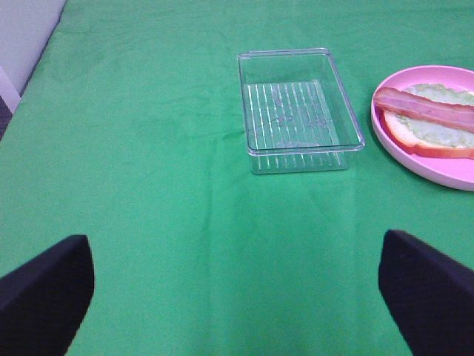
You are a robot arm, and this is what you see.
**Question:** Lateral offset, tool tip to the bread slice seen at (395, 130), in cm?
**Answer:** Right by 20.6 centimeters

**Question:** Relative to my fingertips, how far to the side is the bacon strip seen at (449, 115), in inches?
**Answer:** Right by 10.8 inches

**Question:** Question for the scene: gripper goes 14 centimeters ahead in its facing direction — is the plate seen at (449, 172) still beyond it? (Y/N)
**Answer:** Y

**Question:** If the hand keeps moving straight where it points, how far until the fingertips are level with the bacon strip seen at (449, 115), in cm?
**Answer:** 34.7 centimeters

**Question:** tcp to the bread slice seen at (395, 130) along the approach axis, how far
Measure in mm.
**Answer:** 340 millimeters

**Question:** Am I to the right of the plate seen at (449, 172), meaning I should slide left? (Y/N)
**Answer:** N

